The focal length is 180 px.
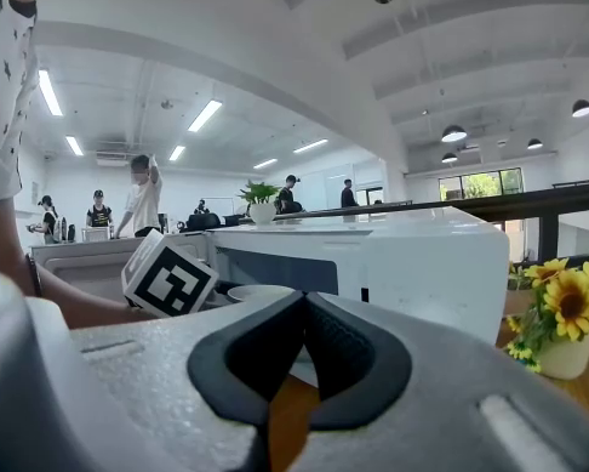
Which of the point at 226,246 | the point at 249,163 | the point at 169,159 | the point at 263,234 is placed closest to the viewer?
the point at 263,234

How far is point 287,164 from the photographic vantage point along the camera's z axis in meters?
5.295

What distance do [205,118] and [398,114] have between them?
15.271 ft

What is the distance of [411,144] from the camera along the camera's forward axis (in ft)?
15.405

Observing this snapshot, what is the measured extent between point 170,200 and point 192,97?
2.615m

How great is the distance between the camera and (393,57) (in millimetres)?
2094

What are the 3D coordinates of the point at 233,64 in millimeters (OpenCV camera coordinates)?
(-508, -1297, 1014)

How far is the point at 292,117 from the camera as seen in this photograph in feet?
12.302

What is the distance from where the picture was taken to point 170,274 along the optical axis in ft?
0.523

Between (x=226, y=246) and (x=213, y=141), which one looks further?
(x=213, y=141)

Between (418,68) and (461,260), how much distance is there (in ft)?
15.082

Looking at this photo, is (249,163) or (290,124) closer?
(290,124)

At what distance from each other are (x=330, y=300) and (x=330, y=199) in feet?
16.196

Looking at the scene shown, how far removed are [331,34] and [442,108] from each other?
359.8 centimetres

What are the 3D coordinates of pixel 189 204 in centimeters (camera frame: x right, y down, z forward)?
(-280.5, -76.0, 450.6)

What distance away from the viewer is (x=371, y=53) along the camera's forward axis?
2076mm

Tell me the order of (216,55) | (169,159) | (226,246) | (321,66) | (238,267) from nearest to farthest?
(226,246) → (238,267) → (216,55) → (321,66) → (169,159)

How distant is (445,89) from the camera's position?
8.123 ft

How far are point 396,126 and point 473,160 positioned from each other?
2.652 m

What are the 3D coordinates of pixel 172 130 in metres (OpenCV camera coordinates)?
(-3.101, -2.484, 3.628)

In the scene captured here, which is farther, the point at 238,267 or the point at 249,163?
the point at 249,163

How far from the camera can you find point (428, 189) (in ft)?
15.151

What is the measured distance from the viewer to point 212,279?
0.609ft
